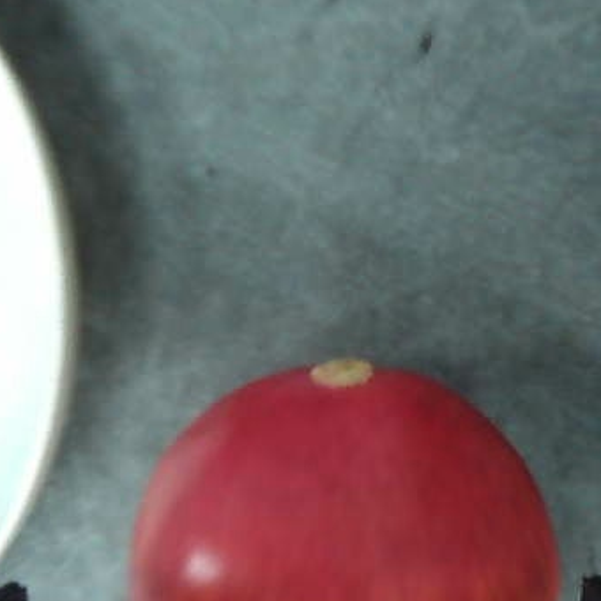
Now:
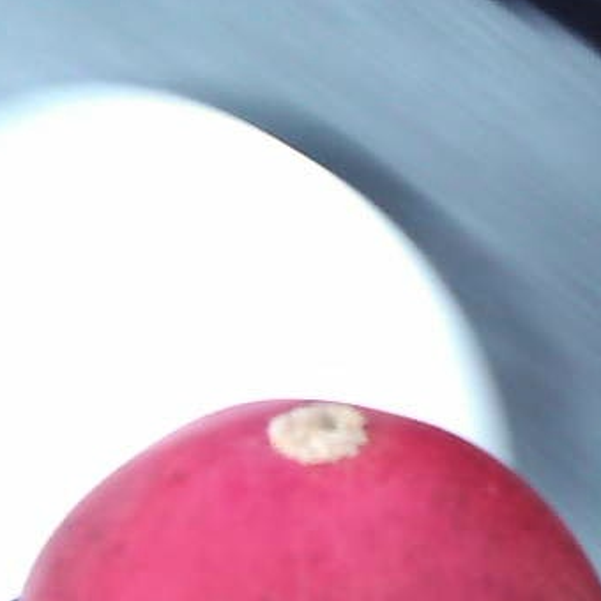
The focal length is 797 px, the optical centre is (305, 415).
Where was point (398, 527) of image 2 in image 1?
moved
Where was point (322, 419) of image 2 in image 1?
moved
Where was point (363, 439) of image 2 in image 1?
moved
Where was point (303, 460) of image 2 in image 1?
moved
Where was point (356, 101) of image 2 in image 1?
out of view
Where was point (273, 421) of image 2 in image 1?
moved
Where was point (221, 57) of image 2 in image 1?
out of view
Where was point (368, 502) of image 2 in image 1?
moved
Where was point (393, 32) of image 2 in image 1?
out of view
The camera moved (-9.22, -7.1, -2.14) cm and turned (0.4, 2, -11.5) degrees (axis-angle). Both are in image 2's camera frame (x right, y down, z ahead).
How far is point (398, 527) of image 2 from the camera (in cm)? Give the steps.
Same point in image 1: it moved, so can't triangulate
Estimated depth ~ 7.7 cm
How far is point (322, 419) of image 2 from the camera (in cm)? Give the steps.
Same point in image 1: it moved, so can't triangulate
Estimated depth ~ 9.0 cm
